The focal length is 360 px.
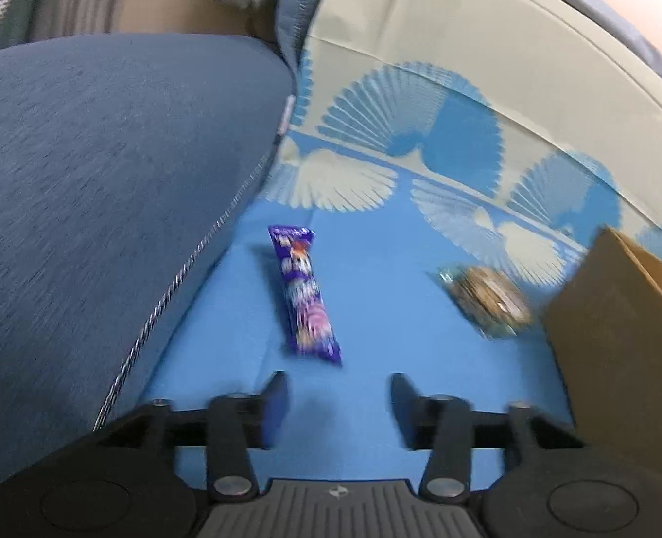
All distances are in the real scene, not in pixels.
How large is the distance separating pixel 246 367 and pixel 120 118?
0.510ft

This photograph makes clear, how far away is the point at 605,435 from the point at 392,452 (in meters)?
0.181

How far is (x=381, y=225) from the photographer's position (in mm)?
413

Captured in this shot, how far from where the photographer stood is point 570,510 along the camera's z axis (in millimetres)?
43

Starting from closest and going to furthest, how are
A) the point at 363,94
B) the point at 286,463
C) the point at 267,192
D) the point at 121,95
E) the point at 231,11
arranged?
the point at 121,95
the point at 286,463
the point at 267,192
the point at 363,94
the point at 231,11

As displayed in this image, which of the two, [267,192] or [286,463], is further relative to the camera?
[267,192]

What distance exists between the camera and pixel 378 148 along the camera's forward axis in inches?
19.12

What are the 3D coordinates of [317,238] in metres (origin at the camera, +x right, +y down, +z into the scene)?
(-0.014, -0.030, 0.352)

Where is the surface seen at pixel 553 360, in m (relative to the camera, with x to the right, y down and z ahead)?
(0.222, 0.088, 0.303)

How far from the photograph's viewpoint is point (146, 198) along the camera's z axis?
5.42 inches

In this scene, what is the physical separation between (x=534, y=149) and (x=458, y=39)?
202 mm

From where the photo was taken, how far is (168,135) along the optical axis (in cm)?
15.3

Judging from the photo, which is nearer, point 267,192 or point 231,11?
point 267,192

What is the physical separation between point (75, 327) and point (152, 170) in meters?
0.075

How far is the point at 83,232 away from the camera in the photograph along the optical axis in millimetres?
98

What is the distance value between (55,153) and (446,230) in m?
0.438

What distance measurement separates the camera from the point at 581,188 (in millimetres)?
493

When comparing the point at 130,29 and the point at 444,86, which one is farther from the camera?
the point at 130,29

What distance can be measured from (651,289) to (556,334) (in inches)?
5.07

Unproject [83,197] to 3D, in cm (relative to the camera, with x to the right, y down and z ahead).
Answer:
(-8.2, -2.5, 9.8)

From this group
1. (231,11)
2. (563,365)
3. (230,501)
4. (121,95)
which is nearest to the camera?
(230,501)

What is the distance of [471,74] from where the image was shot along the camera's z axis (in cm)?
43.7

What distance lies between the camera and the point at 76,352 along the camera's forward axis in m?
0.101
